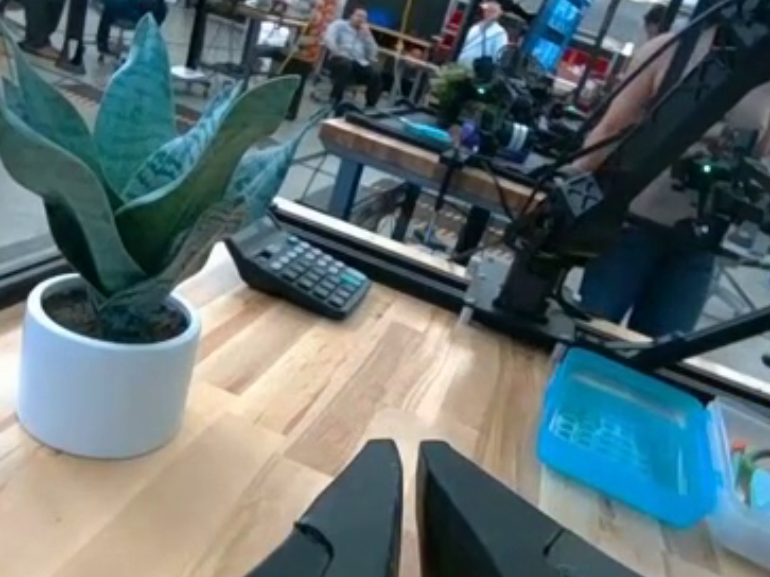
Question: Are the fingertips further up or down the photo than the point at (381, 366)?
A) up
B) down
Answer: B

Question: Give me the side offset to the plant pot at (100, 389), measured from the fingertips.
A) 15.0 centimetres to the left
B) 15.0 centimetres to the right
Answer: A

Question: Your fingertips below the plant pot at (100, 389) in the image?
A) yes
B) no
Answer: A

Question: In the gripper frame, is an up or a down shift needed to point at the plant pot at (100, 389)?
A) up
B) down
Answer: B

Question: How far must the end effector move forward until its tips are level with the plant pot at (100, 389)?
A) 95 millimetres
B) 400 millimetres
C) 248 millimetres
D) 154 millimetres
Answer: C

